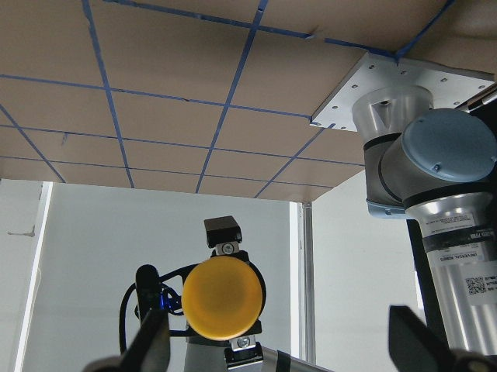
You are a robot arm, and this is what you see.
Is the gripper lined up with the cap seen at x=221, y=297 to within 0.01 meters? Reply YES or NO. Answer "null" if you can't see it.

NO

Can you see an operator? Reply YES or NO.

NO

